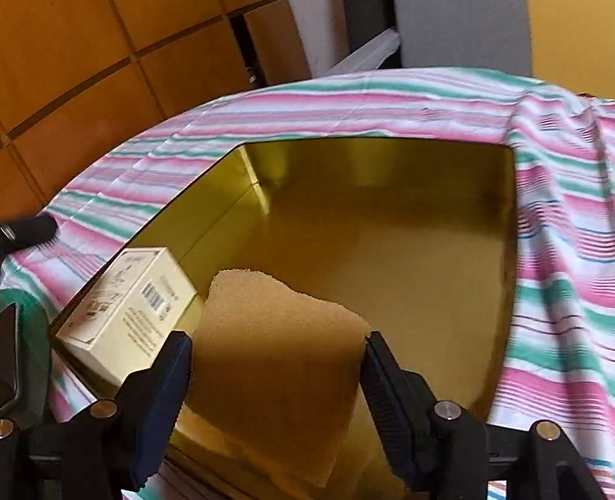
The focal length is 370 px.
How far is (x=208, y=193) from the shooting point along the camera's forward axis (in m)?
0.34

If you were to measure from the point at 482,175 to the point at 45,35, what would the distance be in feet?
2.77

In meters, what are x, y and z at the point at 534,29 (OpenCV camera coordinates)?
(0.580, -0.532, 0.646)

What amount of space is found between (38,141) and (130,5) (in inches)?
16.53

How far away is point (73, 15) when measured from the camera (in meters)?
0.56

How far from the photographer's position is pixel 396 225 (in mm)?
285

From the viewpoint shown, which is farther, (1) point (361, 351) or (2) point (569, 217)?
(2) point (569, 217)

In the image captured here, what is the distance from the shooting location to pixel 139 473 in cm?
6.0

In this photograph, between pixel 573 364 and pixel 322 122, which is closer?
pixel 573 364

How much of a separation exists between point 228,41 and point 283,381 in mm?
1150

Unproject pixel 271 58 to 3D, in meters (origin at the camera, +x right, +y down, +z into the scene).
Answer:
(-0.116, -0.673, 1.154)

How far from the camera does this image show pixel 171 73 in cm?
85.2

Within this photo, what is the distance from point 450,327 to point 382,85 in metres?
0.40

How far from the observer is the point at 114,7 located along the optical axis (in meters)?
0.65

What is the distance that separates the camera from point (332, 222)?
1.020 feet

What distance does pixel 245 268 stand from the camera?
294mm

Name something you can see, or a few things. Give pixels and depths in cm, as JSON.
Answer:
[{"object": "tan sponge", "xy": [270, 313], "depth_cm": 11.6}, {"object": "shiny gold tray", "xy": [371, 212], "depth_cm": 30.6}, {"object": "cream printed box", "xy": [131, 313], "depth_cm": 22.6}]

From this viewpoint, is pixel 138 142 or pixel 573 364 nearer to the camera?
pixel 573 364
